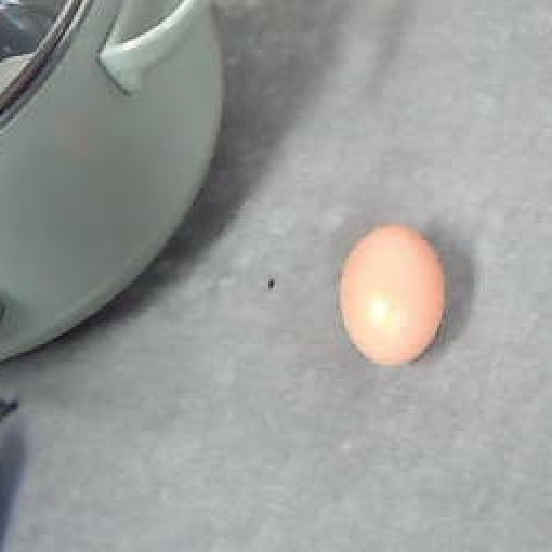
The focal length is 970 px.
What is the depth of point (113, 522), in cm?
39.9
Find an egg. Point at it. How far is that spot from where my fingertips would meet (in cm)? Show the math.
Where the fingertips would meet: at (391, 471), depth ≈ 12.3 cm
Egg: at (392, 271), depth ≈ 38.4 cm
Ahead = object depth - fingertip depth = 38.4 - 12.3 = 26.1 cm
Right of the fingertips ≈ 0.3 cm
Down from the fingertips ≈ -1.6 cm
Total distance = √(ahead² + right² + down²) = √(26.1² + 0.3² + (-1.6)²) = 26.2 cm
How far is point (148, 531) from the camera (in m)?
0.39
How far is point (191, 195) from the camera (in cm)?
42.9
